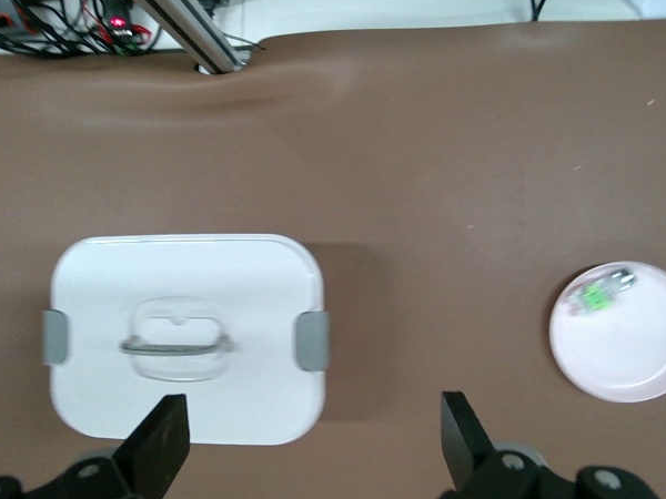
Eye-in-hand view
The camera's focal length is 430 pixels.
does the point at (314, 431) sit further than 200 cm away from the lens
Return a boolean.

false

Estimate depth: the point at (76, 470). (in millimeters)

~105 mm

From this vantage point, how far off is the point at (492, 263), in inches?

~23.6 in

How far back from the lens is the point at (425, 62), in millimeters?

~615 mm

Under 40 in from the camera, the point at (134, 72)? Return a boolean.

true

